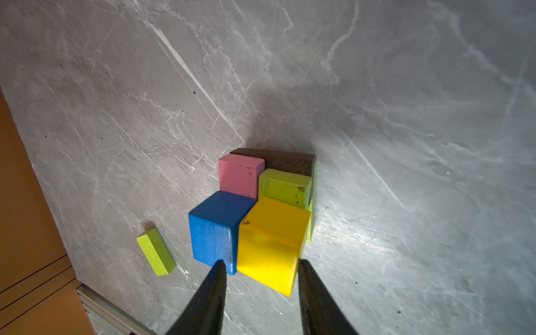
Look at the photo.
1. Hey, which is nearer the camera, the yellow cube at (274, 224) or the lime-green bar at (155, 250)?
yellow cube
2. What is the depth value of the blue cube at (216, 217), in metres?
0.102
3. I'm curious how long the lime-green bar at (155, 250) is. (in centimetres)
6.3
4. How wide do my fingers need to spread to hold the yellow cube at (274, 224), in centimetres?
3.0
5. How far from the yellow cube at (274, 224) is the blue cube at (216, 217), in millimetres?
33
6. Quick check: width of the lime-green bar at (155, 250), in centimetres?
3.0
